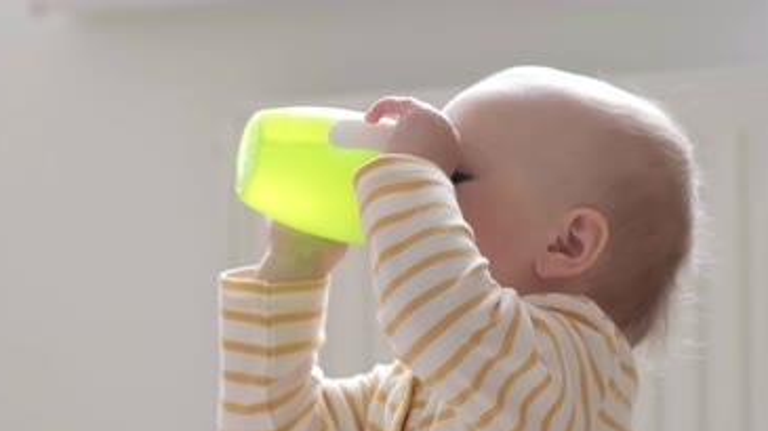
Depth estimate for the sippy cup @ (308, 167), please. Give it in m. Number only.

1.39

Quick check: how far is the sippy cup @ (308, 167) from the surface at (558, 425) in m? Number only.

0.20

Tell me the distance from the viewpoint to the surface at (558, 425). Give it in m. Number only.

1.33

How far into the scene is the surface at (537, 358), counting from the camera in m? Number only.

1.32

